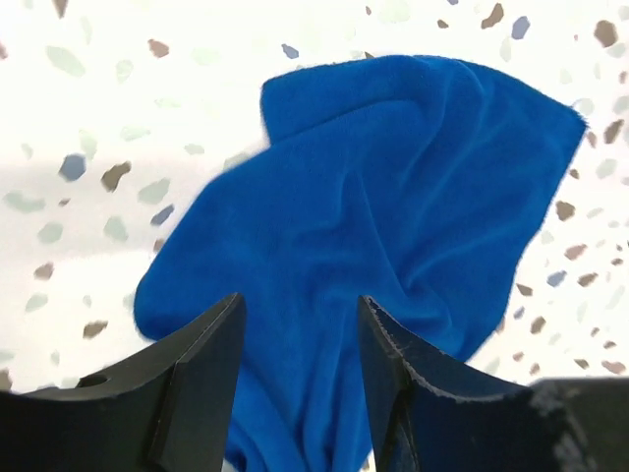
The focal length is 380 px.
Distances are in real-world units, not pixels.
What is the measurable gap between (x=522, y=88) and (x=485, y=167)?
2.35 inches

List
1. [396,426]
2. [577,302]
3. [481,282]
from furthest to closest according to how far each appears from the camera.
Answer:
[577,302] > [481,282] > [396,426]

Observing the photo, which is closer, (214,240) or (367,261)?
(214,240)

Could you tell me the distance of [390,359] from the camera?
0.085m

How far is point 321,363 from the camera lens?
0.889ft

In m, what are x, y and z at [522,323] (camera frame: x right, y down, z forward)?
(0.167, 0.069, 0.314)

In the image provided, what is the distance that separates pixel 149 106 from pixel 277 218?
3.82 inches

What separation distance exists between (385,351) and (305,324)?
0.582ft

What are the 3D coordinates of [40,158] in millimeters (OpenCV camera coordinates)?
(-154, -44, 208)

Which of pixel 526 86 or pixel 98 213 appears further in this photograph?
pixel 526 86

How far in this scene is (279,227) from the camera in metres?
0.245

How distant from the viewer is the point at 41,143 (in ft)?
0.678

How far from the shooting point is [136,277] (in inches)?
9.25

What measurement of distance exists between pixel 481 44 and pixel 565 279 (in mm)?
199

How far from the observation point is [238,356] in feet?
0.425

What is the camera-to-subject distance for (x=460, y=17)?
0.243m

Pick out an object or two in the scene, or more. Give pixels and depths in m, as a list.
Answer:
- blue towel (393, 197): 0.256 m

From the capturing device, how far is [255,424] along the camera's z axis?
0.842ft
